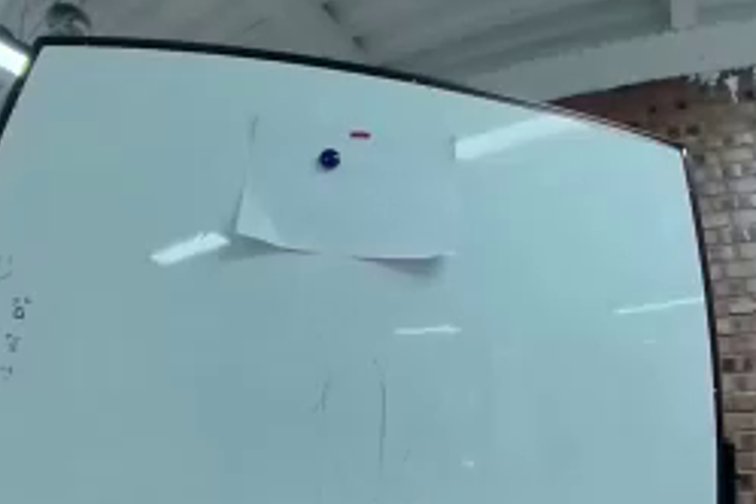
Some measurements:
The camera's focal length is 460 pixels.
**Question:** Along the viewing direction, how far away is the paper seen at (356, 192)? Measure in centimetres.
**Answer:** 61.0

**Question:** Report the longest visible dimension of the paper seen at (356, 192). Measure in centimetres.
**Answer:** 29.2

